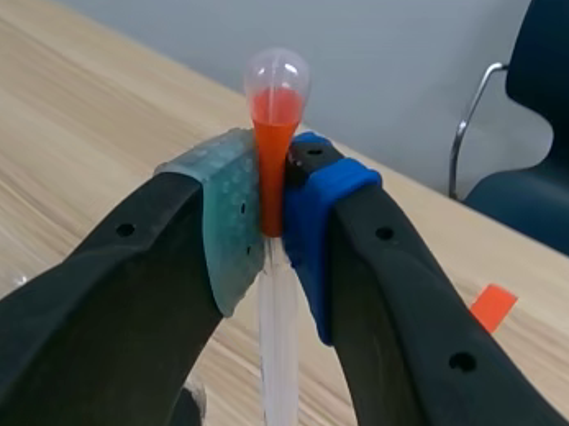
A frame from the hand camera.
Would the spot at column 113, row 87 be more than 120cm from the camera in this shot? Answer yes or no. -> No
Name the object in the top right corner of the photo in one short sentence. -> It is a dark blue chair.
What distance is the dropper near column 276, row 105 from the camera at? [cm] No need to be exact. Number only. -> 11
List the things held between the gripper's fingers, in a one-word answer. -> Dropper
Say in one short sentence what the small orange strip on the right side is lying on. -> The orange strip is lying on a table with a light wood-grain surface.
